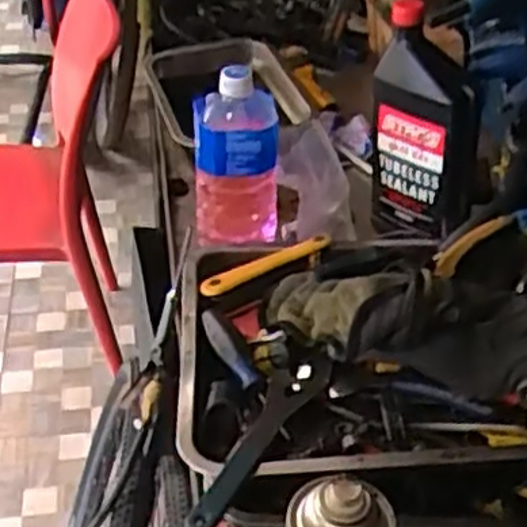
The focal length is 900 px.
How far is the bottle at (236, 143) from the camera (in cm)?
88.5
